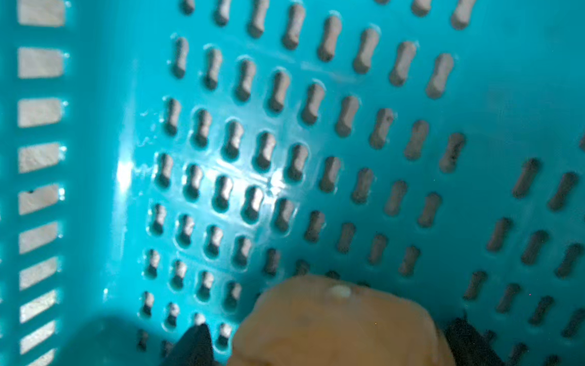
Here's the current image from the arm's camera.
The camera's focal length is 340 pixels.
Please report the distance between the lens and pixel [484, 219].
Answer: 86 mm
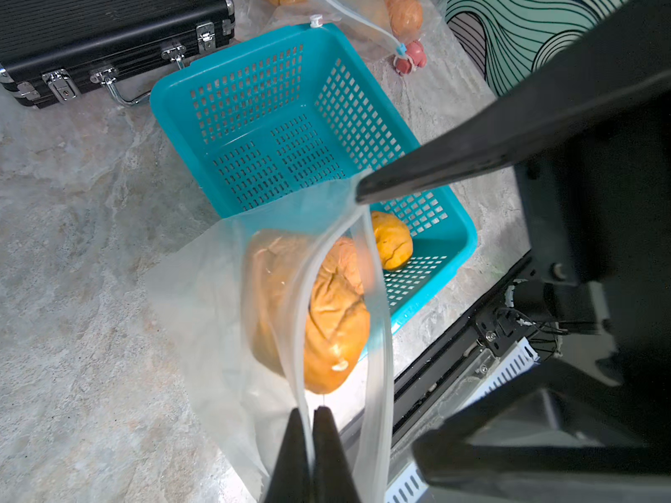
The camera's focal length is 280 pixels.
Please report the distance between the lens and pixel [78, 318].
Answer: 300 mm
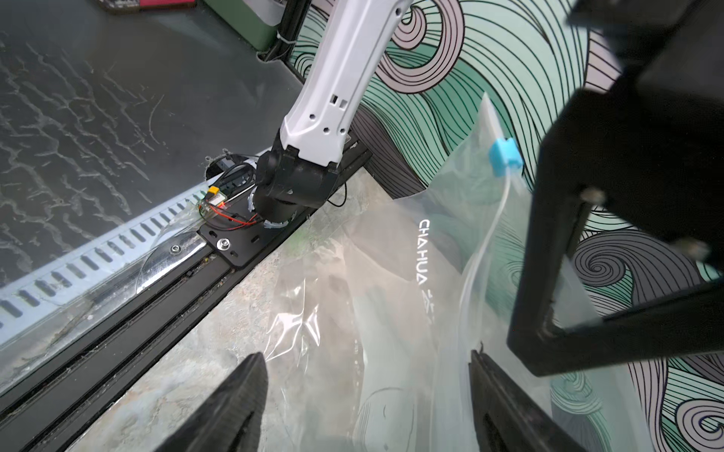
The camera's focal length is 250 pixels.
Please report the distance between the lens and pixel [69, 35].
Answer: 349 mm
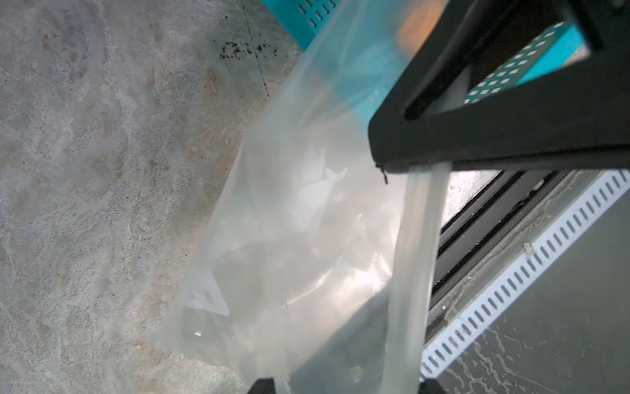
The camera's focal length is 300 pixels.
Please report the distance between the lens and pixel [399, 116].
Answer: 90 mm
